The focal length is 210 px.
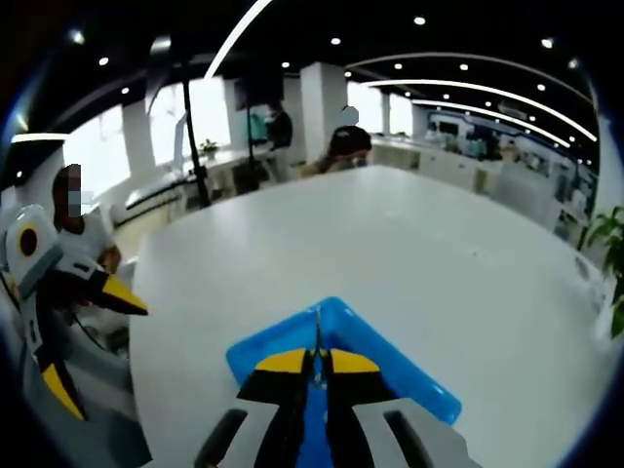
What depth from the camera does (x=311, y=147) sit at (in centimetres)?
364.7

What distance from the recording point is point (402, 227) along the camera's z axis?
435 mm

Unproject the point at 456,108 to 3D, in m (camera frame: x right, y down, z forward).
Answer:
(3.798, -3.749, 3.562)

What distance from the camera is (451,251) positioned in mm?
349

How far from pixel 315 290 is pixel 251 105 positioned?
5.708 feet

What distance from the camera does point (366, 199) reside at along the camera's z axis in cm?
59.0

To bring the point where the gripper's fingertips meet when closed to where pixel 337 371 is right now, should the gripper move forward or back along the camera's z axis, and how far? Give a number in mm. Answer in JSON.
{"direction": "back", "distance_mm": 49}

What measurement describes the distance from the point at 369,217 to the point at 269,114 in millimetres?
2011

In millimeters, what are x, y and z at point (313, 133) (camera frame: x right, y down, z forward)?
(-23, -2161, 3429)

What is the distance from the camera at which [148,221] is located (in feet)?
8.854

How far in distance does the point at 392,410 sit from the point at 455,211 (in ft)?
2.125

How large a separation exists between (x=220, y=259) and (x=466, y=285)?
438 mm

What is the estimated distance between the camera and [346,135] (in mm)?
1872

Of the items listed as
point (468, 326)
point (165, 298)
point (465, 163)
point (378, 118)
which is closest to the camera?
point (468, 326)

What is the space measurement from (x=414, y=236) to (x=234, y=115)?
403.2 cm

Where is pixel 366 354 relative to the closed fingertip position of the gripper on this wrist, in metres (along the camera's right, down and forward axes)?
(0.046, 0.042, 0.054)

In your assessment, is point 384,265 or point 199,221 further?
point 199,221

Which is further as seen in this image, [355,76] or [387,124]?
[387,124]

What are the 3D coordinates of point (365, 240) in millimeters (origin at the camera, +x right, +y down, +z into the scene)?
(99, -16, 396)

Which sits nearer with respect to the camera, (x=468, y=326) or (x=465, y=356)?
(x=465, y=356)

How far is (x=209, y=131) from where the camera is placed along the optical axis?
2976mm

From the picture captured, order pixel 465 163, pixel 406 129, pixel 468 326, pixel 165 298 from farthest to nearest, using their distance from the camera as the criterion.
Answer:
pixel 406 129, pixel 465 163, pixel 165 298, pixel 468 326

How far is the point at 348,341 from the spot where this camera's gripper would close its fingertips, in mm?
88

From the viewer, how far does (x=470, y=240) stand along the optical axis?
38.0 centimetres

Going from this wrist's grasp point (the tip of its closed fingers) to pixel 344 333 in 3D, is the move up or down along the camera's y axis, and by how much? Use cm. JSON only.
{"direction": "down", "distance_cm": 2.8}

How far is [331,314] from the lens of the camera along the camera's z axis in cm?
20.7

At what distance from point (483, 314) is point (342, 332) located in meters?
0.215
